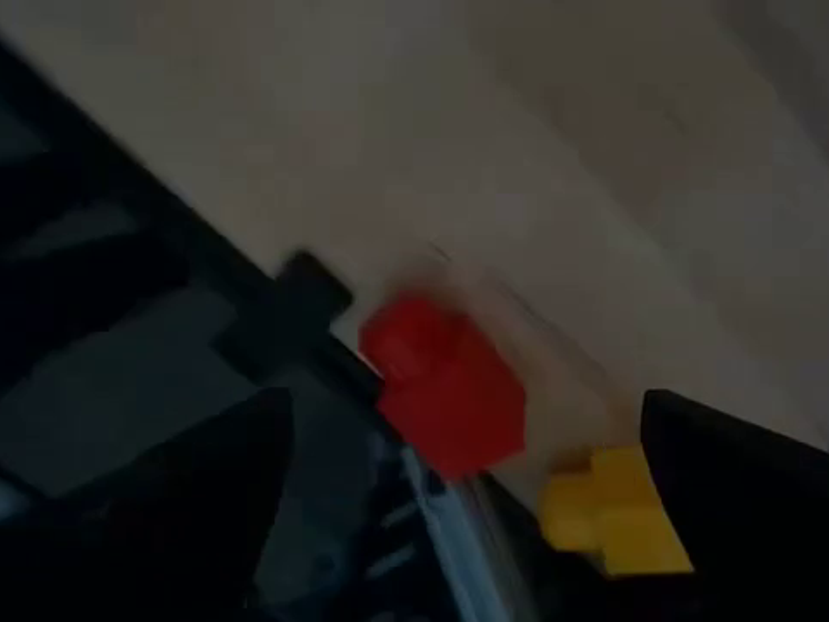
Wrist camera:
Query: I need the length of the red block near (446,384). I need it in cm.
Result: 6 centimetres
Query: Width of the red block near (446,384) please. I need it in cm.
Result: 4 centimetres
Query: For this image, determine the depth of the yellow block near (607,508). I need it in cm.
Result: 19 centimetres
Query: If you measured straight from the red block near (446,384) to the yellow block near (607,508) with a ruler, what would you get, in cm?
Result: 7 centimetres
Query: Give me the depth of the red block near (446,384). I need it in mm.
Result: 170 millimetres
